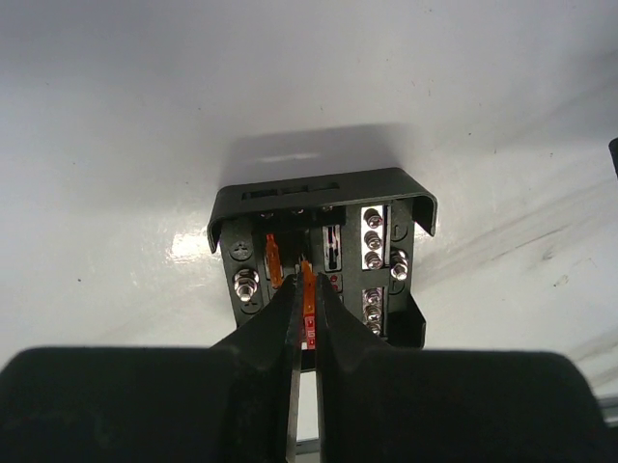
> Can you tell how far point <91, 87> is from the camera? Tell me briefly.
The estimated depth of point <91, 87> from the camera is 14.4cm.
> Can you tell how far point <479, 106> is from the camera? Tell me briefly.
The estimated depth of point <479, 106> from the camera is 16.3cm.
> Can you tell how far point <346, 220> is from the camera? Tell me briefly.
The estimated depth of point <346, 220> from the camera is 15.6cm.
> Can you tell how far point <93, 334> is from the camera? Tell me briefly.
The estimated depth of point <93, 334> from the camera is 19.8cm.
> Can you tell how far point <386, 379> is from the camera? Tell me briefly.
The estimated depth of point <386, 379> from the camera is 3.2cm.
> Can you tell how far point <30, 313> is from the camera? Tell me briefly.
The estimated depth of point <30, 313> from the camera is 18.9cm.
